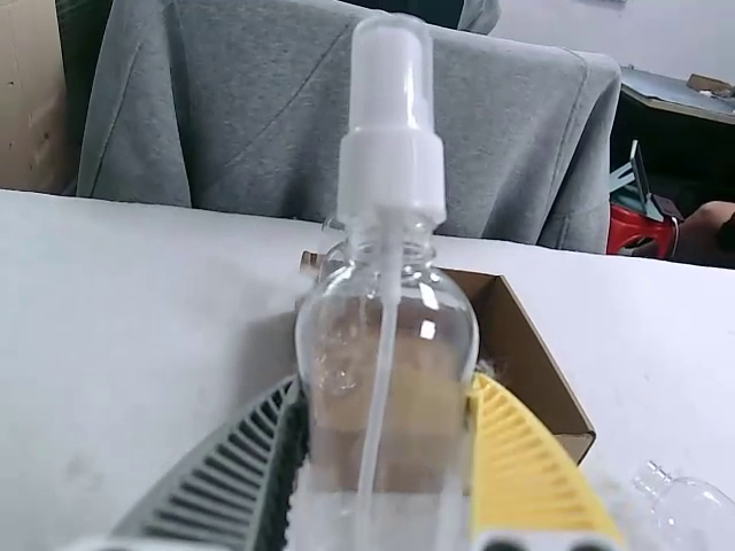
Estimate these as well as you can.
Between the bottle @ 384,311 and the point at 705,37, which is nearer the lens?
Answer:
The bottle @ 384,311.
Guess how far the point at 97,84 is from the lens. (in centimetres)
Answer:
43.1 cm.
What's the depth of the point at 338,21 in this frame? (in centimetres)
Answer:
39.4 cm.
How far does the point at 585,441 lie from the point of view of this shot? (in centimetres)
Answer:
26.5 cm.
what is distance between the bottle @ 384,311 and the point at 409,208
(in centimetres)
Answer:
2.1 cm.
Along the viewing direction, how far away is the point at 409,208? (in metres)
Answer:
0.101 m.
